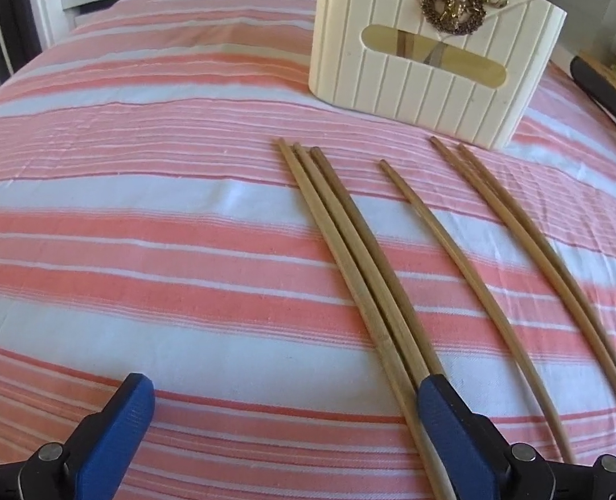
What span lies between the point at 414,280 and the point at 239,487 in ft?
0.35

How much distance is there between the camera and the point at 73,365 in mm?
105

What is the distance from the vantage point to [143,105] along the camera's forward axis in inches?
8.39

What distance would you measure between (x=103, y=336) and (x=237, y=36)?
314mm

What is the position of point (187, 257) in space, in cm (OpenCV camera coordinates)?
(-5.1, 0.3, 14.2)

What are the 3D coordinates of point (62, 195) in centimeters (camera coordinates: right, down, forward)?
(-13.3, -3.3, 15.7)

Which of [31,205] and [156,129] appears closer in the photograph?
[31,205]

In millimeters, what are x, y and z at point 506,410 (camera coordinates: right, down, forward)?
(82, 62, 115)

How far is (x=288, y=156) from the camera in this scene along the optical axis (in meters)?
0.19

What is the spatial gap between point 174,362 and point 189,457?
35mm

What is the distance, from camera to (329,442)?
0.10 metres

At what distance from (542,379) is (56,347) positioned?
20.7cm

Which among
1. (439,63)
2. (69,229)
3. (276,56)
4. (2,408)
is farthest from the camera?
(276,56)

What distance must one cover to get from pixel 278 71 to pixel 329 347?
22.5 cm

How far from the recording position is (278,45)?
295 mm

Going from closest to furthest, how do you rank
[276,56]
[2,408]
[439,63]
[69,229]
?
[2,408], [69,229], [439,63], [276,56]

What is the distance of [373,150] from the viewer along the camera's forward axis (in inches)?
7.91

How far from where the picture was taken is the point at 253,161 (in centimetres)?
18.3

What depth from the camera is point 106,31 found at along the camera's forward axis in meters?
0.33

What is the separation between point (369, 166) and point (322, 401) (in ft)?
0.42

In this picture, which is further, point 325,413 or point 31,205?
point 31,205

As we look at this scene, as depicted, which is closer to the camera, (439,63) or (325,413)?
(325,413)

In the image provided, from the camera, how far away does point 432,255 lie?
0.16 meters
